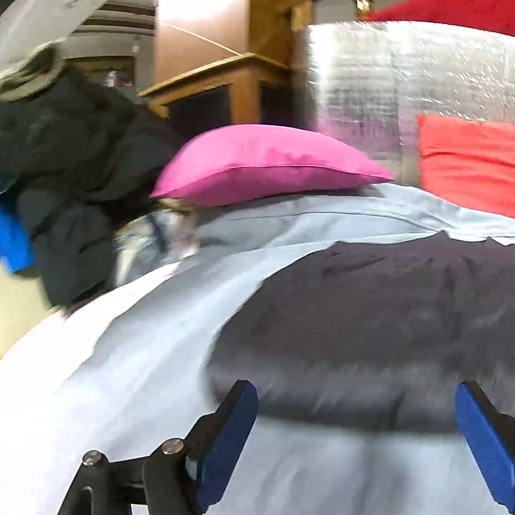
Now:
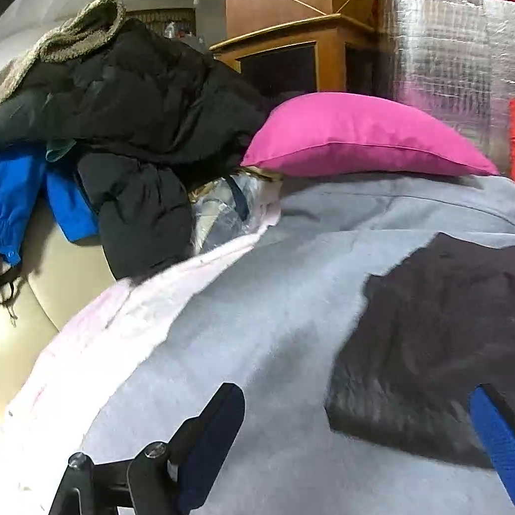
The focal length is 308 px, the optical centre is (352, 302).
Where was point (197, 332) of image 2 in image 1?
[115, 347]
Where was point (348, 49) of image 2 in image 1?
[262, 87]
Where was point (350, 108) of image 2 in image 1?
[248, 136]
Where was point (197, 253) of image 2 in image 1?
[121, 283]
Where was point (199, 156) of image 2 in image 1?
[122, 193]
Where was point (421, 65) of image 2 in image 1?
[331, 95]
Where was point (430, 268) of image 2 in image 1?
[315, 263]
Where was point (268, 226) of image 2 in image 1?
[187, 256]
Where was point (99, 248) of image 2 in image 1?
[37, 279]
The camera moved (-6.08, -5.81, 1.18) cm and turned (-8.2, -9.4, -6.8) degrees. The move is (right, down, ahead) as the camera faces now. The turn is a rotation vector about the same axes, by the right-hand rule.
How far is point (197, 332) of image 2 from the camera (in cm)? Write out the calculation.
In image 1: (115, 347)
Lens distortion: too large to triangulate
Estimated depth: about 33.0 cm
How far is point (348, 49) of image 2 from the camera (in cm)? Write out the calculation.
In image 1: (262, 87)
Lens distortion: too large to triangulate
Estimated depth: about 62.5 cm
